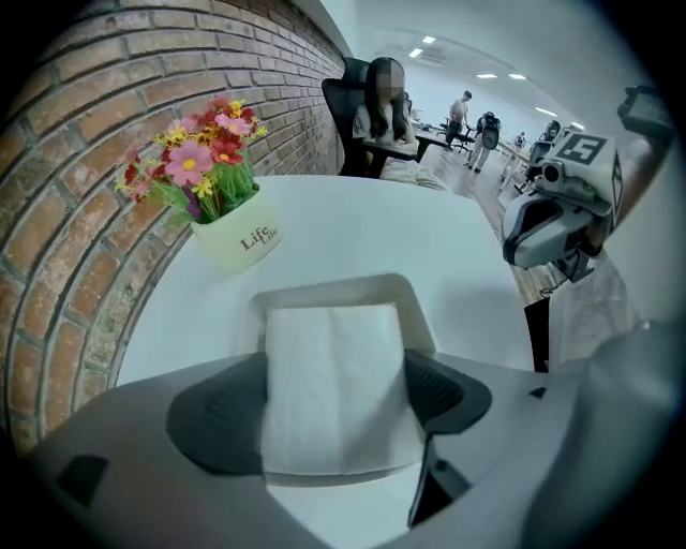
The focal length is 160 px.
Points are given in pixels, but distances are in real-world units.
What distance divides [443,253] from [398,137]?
0.863m

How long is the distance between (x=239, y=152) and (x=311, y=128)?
0.996 meters

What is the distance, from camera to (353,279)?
118mm

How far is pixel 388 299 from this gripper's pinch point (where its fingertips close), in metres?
0.052

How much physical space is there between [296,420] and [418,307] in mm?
99

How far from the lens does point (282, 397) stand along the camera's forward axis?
68 millimetres

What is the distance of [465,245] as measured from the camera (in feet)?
0.734

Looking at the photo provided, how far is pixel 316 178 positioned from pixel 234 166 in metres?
0.240

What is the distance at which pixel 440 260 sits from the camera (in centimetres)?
20.8

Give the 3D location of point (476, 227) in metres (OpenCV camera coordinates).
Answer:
(0.261, -0.092, 0.249)

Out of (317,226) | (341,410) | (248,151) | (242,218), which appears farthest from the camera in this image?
(248,151)

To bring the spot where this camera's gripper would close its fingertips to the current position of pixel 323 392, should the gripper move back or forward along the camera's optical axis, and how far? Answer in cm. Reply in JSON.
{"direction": "back", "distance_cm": 4.0}

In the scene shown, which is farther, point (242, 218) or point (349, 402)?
point (242, 218)

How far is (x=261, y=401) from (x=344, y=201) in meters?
0.303

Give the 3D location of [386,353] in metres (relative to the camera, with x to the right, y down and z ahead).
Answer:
(0.024, 0.041, 0.079)

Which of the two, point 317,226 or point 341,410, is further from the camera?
point 317,226

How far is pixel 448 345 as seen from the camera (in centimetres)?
14.7

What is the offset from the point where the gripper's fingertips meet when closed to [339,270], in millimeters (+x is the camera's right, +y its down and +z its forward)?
(-9, -60, 92)

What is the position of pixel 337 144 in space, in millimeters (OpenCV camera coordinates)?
(-28, -1334, 1376)

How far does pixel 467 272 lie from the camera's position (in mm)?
195

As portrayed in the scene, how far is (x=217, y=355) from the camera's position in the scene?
0.146m

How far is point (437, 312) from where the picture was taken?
16.8 cm

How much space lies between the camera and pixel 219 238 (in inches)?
6.29

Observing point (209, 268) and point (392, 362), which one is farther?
point (209, 268)

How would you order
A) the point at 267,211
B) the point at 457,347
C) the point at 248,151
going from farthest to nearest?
the point at 248,151 > the point at 267,211 > the point at 457,347

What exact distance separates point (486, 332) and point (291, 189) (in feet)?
1.367

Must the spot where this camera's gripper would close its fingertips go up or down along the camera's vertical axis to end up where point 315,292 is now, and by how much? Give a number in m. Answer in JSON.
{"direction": "up", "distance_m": 0.041}
